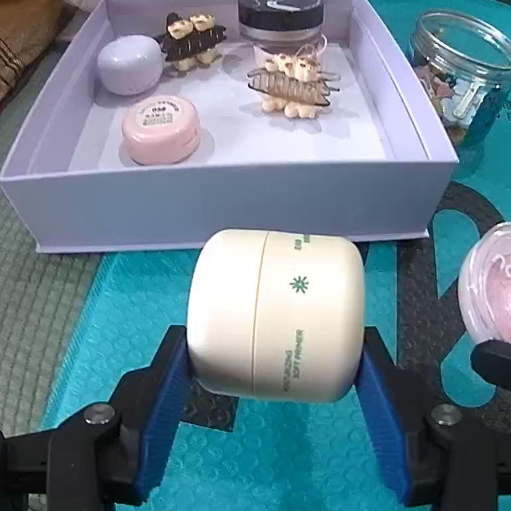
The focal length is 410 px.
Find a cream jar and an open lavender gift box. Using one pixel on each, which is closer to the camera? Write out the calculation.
Cream jar: at (277, 322), depth: about 10.9 cm
Open lavender gift box: at (219, 208), depth: about 19.7 cm
Compare the depths: 10.9 < 19.7
Answer: cream jar
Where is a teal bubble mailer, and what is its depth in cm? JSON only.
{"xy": [259, 492], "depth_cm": 15.7}
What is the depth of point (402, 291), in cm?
21.7
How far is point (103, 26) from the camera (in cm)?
29.8
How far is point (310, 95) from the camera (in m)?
0.268
